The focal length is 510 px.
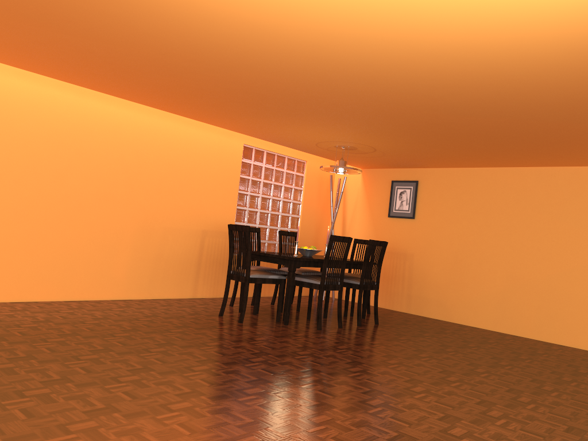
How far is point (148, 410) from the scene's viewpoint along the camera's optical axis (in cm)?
205

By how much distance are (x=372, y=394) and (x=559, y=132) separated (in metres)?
2.44

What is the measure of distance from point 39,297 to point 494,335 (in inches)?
164

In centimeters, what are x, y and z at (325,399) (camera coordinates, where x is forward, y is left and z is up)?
(243, -15, -85)

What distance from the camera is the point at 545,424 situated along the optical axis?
2.42 m

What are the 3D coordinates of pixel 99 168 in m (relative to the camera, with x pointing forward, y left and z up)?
(4.46, 1.71, 0.46)

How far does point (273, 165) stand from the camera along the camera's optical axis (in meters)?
6.05

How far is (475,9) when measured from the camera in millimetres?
1987

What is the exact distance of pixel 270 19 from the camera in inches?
90.2

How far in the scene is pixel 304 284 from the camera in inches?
173

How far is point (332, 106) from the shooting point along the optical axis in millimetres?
3667

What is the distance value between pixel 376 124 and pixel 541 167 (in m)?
2.12

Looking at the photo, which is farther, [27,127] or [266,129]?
[266,129]

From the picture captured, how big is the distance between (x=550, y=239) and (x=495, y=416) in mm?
3072

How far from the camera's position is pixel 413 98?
326 cm

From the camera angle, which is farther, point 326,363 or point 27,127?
point 27,127

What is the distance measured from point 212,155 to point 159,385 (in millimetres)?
3332

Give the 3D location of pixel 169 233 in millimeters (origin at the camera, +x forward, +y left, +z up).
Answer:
(5029, 1233, -133)

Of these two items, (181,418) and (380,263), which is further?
(380,263)

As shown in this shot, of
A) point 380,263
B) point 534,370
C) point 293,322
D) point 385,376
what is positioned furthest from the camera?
point 380,263

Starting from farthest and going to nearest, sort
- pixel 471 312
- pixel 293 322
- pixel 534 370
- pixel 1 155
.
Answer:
pixel 471 312 > pixel 293 322 > pixel 1 155 > pixel 534 370

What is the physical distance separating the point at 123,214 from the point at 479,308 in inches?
147

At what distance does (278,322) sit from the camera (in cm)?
440
